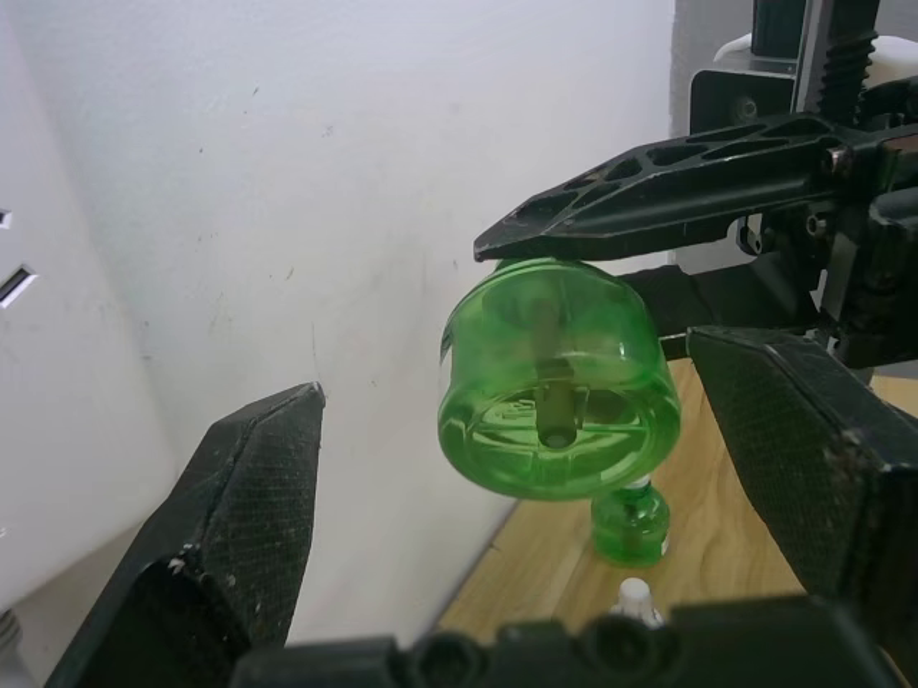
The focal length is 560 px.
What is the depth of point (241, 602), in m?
0.06
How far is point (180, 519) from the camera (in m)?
0.06
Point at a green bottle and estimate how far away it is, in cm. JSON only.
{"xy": [560, 409], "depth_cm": 10.9}
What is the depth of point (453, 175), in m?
0.36
